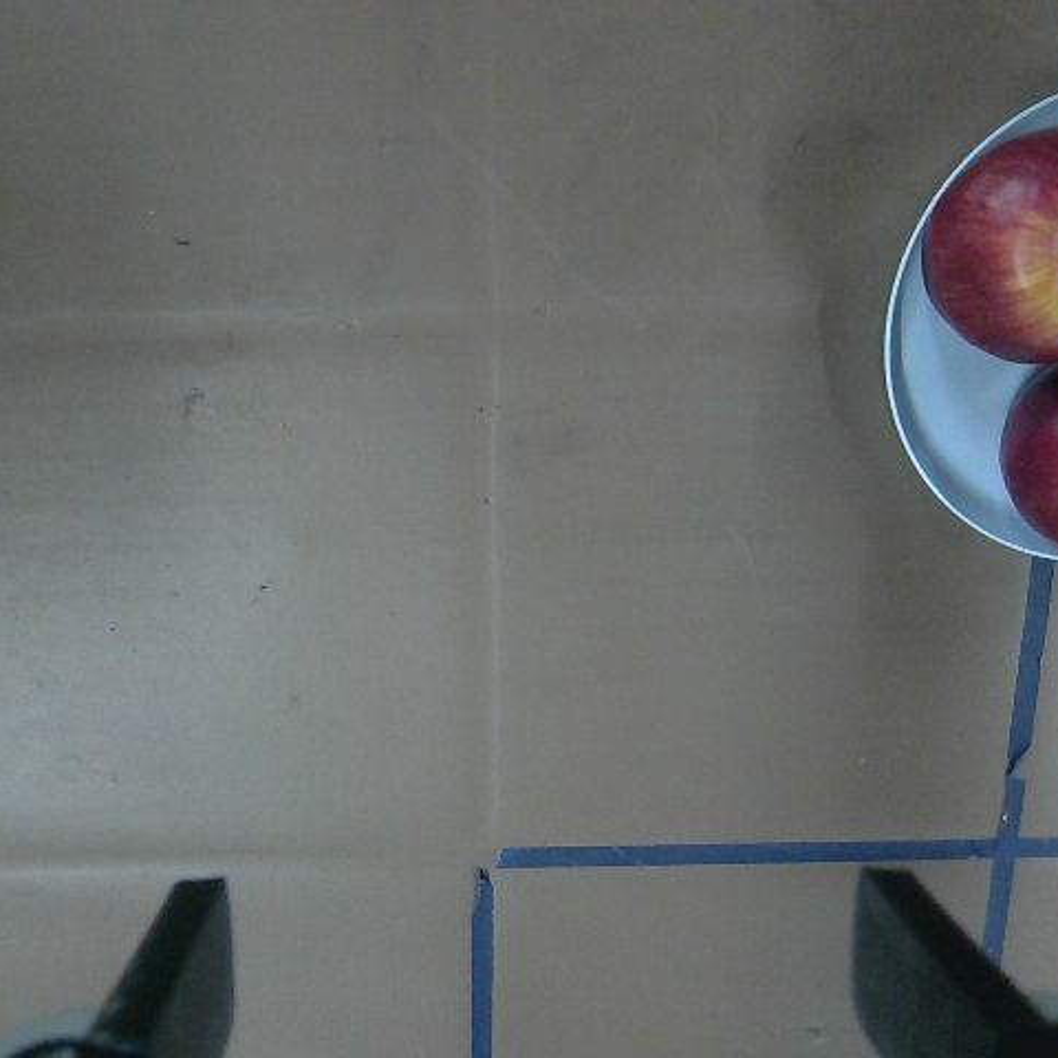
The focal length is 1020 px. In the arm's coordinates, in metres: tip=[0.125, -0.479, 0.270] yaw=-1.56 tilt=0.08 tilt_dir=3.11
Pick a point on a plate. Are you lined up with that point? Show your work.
Plate: at (953, 391)
Going straight down, the gripper lands at: (494, 556)
Gap right in the picture ≈ 0.184 m
Gap up in the picture ≈ 0.067 m
Picture right, in the arm's axes = (cos(yaw), sin(yaw)) = (cos(-1.56), sin(-1.56)) = (0.011, -1.000)
Picture up, in the arm's axes = (-sin(yaw), cos(yaw)) = (1.000, 0.011)
Move = gap right × picture right + gap up × picture up = 0.184 × (0.011, -1.000) + 0.067 × (1.000, 0.011) = (0.069, -0.183) m
New position = tip + move = (0.125, -0.479) + (0.069, -0.183) = (0.194, -0.662) m
Distance to move = √(0.069² + (-0.183)²) = 0.196 m
Lined up (within 0.02 m)? 0.196 ≥ 0.02, so no
